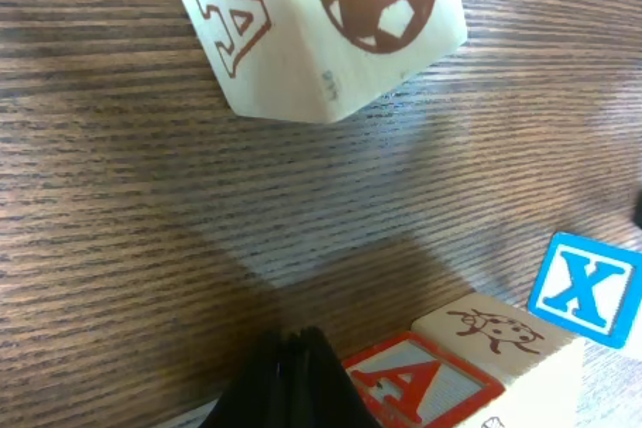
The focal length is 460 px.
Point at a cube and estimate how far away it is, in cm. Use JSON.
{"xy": [326, 10], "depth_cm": 5.5}
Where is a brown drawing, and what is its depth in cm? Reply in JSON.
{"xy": [505, 329], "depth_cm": 11.7}
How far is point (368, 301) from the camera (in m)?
0.113
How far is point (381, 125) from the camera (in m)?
0.104
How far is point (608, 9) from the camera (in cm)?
14.9
